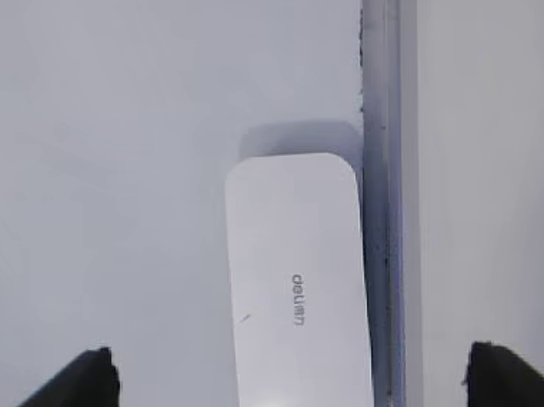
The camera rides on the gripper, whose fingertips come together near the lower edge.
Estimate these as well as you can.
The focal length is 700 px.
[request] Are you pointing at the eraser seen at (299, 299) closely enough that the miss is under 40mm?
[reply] No
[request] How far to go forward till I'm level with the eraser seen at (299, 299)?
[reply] Around 178mm
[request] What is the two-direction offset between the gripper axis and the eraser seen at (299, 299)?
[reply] 7mm to the right; 80mm down
